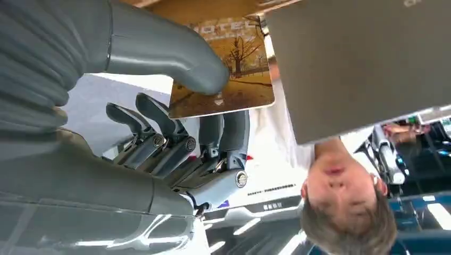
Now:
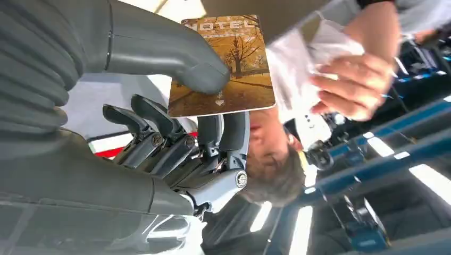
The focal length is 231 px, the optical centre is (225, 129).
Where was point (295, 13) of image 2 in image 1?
[399, 101]
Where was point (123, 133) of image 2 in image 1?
hidden
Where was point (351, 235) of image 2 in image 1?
out of view
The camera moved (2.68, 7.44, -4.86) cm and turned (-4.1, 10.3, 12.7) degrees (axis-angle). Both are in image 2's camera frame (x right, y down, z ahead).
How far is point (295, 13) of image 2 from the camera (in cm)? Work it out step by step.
In image 1: (399, 101)
Lens distortion: small
Without the rotation = (399, 101) rotated by (4.1, -10.3, -12.7) degrees = (333, 58)
Disparity in y = 58 - 13 = 45 px
Pixels from centre = 58 - 129 = -71 px
Depth = (focal length * move down - pixels from centre * move ahead) / disparity = (231 * 7.44 - (-71) * (-4.86)) / 45 = (1718.64 - 345.06) / 45 = 1373.58 / 45 = 30.5 cm
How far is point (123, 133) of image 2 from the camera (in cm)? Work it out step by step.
In image 1: hidden, so can't triangulate
Depth ≈ 384.2 cm
